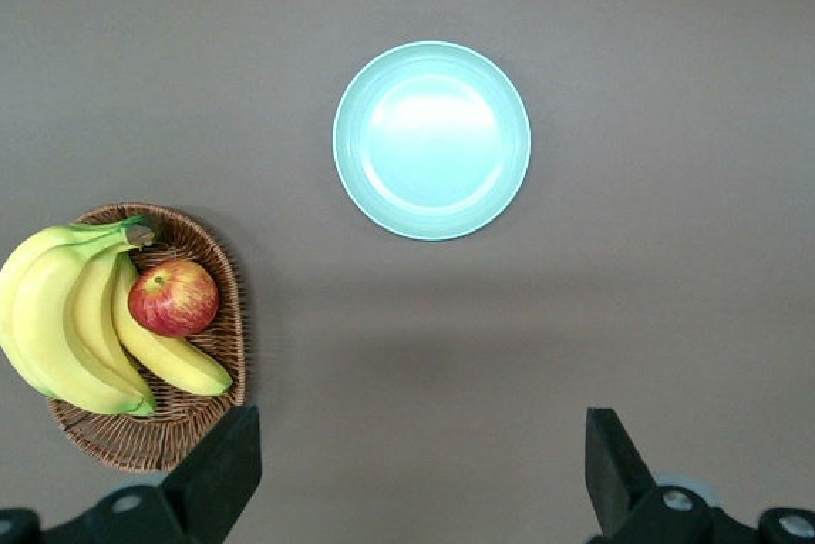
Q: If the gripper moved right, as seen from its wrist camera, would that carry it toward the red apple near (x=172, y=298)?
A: no
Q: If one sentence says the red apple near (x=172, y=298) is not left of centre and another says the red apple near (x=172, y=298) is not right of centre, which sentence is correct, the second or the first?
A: the second
